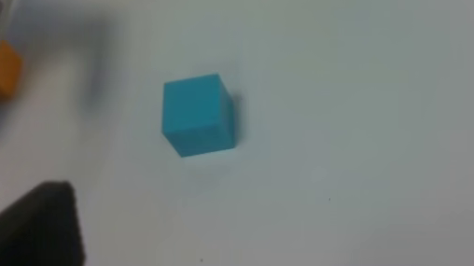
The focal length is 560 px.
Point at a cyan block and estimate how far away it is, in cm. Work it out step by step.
Location: (199, 122)
Opposite edges: (190, 78), (204, 152)
Apparent size = sqrt((204 - 190)**2 + (152 - 78)**2) = 75 px
Real size ~ 5.6 cm
Depth = focal length * real size / apparent size = 560 * 5.6 / 75 = 41.8 cm
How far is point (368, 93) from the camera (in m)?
0.43
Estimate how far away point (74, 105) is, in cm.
46.5
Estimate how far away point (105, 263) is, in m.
0.38
